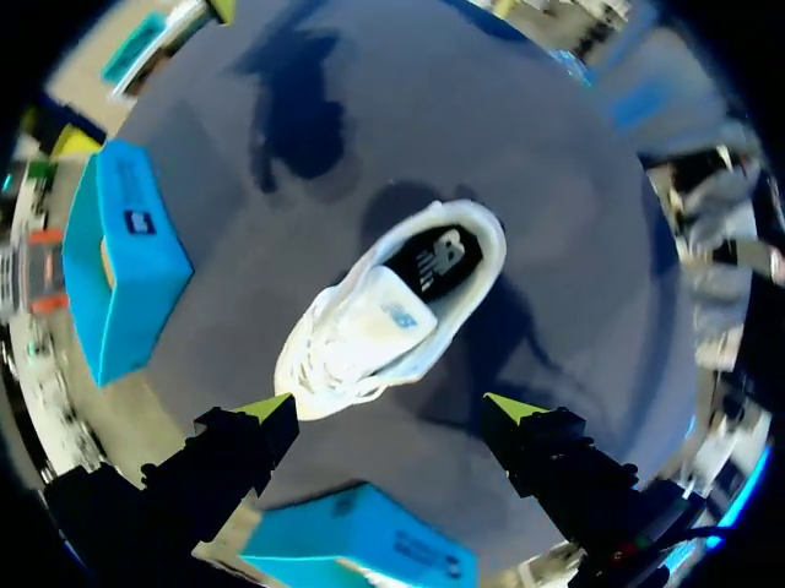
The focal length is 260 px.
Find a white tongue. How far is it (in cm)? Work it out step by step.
Pixel: (385, 321)
Edges: (347, 307), (396, 358)
Apparent size = √((396 − 347)² + (358 − 307)²) = 71 px
Actual size ≈ 5.3 cm
Distance from the camera = focal length × actual size / apparent size = 260 × 5.3 / 71 = 19.4 cm
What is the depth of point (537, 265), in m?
0.260
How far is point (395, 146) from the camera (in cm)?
25.6
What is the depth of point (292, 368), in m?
0.237
